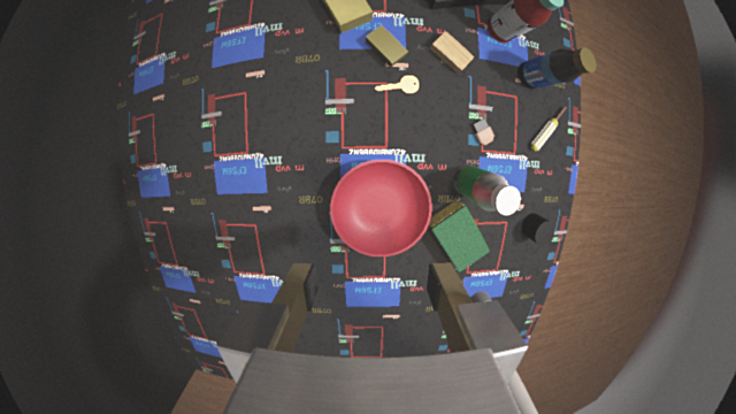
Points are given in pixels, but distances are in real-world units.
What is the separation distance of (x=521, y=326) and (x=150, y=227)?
78.8 centimetres

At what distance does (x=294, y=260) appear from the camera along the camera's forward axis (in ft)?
1.222

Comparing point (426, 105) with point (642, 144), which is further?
point (642, 144)

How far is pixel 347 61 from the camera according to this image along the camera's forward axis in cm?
29.2

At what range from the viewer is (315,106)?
0.309 metres

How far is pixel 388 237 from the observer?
35.0 cm

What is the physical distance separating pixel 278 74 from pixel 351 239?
0.250 m

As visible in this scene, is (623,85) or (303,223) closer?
(303,223)

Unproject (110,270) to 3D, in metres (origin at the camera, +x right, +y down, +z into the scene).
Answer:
(-0.487, 0.121, 0.284)

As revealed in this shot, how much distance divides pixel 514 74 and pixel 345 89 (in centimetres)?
25.2

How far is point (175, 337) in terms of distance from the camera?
1.446 feet

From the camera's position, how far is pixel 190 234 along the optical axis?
360 mm

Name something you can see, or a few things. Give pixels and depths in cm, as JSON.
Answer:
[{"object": "sponge", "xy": [459, 235], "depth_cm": 32.6}, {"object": "cylinder", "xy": [538, 229], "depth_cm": 31.9}, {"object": "bowl", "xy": [381, 208], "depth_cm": 34.6}, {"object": "key", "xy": [403, 85], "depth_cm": 29.9}, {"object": "bottle", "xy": [487, 189], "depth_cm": 24.9}, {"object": "plug", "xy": [483, 131], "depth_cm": 31.0}]

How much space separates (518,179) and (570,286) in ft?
5.982

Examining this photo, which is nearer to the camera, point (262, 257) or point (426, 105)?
point (426, 105)

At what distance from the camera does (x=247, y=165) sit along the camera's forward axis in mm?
330

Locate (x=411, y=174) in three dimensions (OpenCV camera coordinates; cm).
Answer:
(5.4, -4.1, 31.1)

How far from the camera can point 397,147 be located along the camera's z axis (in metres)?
0.327
